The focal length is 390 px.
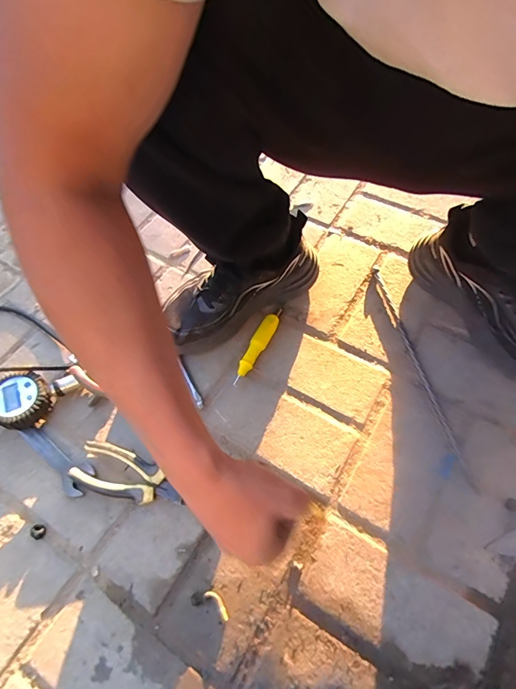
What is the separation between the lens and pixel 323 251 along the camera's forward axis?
63.9 cm

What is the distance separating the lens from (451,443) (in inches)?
18.82

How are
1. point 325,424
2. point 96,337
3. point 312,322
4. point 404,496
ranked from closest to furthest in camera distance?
point 96,337 < point 404,496 < point 325,424 < point 312,322

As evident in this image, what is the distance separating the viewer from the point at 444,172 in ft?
1.30

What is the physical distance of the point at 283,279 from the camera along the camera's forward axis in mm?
557

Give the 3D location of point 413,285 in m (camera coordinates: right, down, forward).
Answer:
(0.236, -0.090, 0.596)

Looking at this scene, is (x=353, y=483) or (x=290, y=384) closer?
(x=353, y=483)

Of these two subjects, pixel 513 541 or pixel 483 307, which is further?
pixel 483 307

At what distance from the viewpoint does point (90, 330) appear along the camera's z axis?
0.836 ft

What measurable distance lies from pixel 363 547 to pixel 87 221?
416 mm

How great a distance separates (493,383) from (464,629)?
282mm

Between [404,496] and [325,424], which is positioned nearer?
[404,496]

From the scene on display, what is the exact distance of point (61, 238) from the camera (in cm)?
23.5

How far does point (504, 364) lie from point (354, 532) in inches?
11.71

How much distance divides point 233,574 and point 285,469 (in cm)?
12.5

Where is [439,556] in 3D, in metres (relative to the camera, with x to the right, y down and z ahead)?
(0.196, 0.229, 0.424)

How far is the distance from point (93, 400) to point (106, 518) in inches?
5.89

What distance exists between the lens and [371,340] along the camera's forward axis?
55.8 cm

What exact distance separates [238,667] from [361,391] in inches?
12.92

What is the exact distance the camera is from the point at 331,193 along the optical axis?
70.6cm

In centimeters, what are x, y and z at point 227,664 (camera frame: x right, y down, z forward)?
(-3.0, 31.7, 38.9)

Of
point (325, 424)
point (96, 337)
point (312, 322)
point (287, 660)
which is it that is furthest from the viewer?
point (312, 322)

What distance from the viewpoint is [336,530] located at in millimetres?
440
